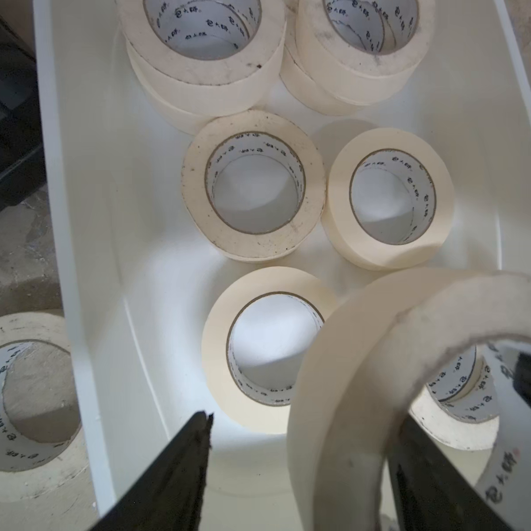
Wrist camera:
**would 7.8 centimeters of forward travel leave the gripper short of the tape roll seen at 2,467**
no

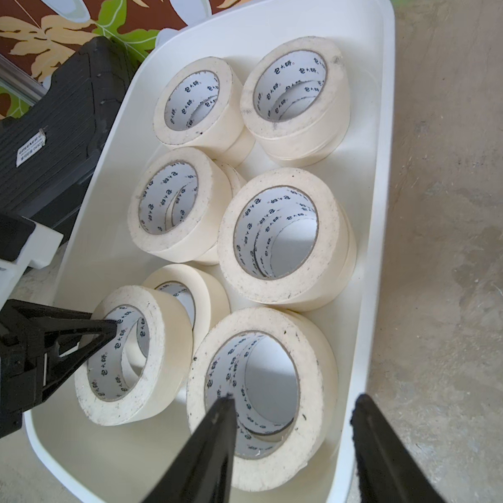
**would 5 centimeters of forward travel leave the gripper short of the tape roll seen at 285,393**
yes

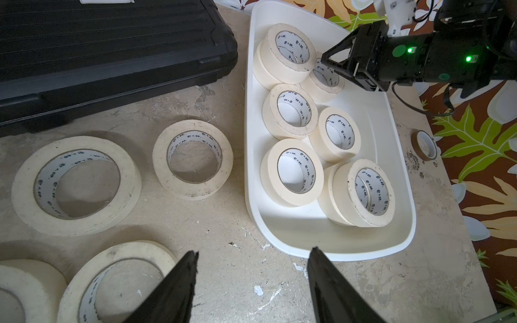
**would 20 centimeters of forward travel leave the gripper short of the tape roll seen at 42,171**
no

